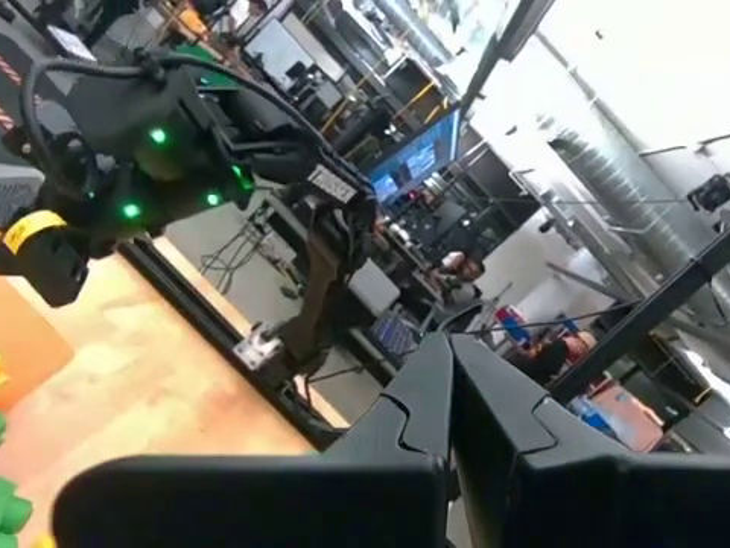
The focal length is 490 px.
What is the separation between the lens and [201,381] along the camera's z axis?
725 mm

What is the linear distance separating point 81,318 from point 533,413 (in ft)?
2.223

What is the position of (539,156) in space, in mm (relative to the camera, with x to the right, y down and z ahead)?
(1733, -1170, 4793)

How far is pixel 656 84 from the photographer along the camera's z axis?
3.415m

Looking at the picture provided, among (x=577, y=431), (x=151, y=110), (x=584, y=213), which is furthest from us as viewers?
(x=584, y=213)

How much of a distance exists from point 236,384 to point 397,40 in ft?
14.907

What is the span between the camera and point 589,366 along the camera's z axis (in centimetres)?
74.7

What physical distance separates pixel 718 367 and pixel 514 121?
3038 millimetres

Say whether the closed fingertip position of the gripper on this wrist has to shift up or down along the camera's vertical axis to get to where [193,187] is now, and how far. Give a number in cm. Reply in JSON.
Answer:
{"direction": "up", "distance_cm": 8.4}

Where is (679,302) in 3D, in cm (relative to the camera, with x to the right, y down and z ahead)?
(48.0, 4.3, 71.7)

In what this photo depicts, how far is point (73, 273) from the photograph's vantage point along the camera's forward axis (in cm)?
34.6

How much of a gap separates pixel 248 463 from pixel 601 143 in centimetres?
466.2

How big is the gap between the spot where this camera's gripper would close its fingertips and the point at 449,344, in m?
0.013

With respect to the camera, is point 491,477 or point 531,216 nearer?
point 491,477

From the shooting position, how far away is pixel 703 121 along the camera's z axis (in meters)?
3.195

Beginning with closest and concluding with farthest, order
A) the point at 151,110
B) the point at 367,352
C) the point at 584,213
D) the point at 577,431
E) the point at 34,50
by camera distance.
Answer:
the point at 577,431 < the point at 151,110 < the point at 367,352 < the point at 34,50 < the point at 584,213

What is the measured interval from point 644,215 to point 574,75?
1361 millimetres

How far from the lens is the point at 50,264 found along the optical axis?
1.109 feet

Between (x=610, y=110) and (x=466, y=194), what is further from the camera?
(x=466, y=194)

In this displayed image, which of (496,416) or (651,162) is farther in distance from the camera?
(651,162)

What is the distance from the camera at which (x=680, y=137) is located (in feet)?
11.470

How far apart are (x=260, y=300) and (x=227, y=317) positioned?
91.65 inches

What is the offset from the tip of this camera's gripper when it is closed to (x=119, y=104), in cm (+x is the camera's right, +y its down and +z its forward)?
(-17.8, -13.1, 22.5)

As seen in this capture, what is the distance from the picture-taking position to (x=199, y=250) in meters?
3.072

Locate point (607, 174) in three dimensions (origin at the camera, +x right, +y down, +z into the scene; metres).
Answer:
(2.095, -0.860, 4.113)

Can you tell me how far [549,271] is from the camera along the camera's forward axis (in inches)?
192.91

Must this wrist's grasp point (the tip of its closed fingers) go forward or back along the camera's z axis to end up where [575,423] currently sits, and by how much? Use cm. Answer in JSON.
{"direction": "back", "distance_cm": 4.4}
